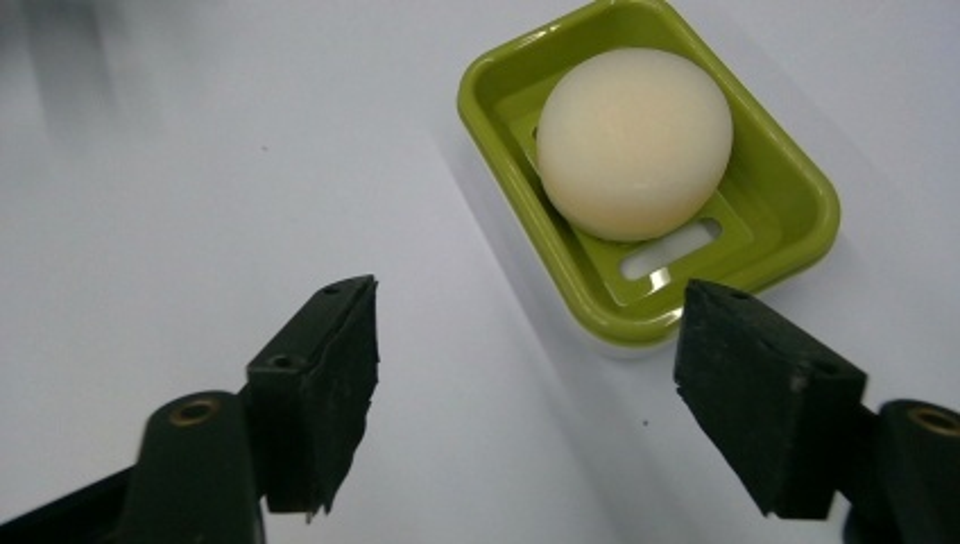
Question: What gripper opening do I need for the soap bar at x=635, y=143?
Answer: 6.5 cm

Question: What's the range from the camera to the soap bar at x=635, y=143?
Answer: 16.2 cm

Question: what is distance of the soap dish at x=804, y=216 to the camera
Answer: 16.4 cm

